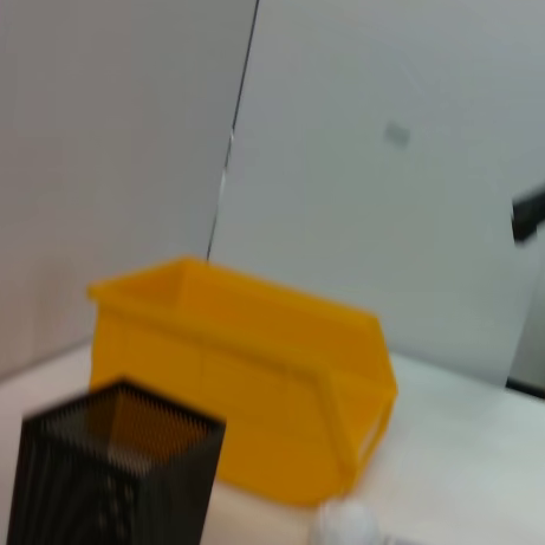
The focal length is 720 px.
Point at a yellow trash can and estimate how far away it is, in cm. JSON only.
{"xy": [280, 361], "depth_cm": 47.4}
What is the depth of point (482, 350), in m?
0.879
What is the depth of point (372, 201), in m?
0.875
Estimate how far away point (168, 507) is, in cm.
35.2
